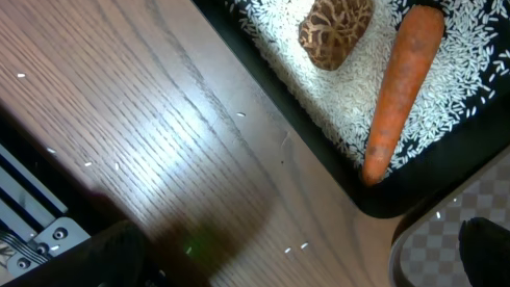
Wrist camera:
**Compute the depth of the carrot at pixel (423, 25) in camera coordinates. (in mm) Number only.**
220

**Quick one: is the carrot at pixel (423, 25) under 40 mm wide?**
yep

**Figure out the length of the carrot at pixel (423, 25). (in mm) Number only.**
135

